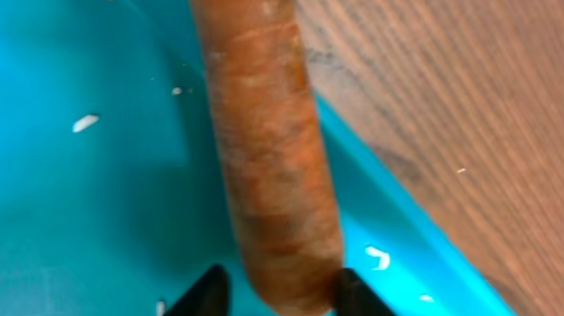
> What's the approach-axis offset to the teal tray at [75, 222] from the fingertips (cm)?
0.6 cm
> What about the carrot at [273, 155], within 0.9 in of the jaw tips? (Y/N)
N
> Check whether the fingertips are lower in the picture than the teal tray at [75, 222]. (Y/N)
Y
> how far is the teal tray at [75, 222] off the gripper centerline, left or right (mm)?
53 mm to the left
